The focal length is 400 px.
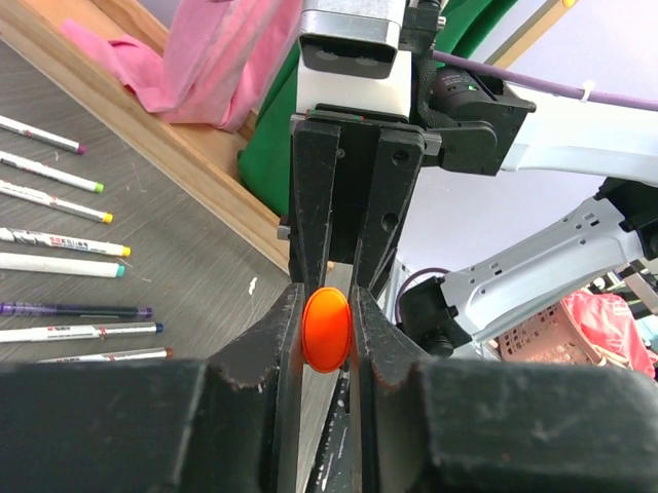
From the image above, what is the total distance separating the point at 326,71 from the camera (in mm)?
195

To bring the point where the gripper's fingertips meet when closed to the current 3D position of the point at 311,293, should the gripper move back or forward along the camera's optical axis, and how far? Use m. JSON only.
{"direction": "forward", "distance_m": 0.054}

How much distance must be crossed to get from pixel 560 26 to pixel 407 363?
0.645m

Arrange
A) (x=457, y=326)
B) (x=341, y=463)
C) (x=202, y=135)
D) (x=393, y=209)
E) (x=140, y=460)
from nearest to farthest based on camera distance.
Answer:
(x=140, y=460) < (x=393, y=209) < (x=341, y=463) < (x=457, y=326) < (x=202, y=135)

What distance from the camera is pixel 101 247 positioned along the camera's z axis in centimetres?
36.9

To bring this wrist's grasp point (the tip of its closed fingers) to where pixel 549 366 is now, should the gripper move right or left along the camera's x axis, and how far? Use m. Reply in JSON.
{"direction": "right", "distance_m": 0.021}

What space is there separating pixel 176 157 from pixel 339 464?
0.398 metres

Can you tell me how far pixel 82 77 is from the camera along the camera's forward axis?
18.15 inches

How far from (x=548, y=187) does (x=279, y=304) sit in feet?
2.351

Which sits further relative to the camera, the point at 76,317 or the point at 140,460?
the point at 76,317

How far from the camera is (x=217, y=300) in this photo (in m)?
0.439

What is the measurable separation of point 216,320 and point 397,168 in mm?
293

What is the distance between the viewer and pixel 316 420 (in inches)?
16.88

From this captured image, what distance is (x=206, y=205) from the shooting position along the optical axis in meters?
0.520

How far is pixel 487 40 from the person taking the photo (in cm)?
50.7

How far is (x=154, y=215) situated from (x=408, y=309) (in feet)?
1.040

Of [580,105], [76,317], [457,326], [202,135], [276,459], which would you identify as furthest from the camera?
[202,135]

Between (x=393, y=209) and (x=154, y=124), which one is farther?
(x=154, y=124)

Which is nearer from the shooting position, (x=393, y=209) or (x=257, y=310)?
(x=393, y=209)

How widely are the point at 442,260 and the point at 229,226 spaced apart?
470mm

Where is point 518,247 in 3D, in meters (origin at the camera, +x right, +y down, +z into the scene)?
(0.212, -0.001, 0.448)

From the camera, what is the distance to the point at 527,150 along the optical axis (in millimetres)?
299

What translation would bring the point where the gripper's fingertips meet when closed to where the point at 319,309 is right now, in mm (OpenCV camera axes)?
(-1, 1, -29)

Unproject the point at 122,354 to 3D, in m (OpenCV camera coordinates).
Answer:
(-0.168, 0.087, 0.325)

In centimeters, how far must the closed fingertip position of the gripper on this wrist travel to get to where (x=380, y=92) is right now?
11.1

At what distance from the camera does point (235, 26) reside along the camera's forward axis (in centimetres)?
41.8

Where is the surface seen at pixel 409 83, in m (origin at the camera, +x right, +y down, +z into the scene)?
(0.040, -0.083, 0.201)
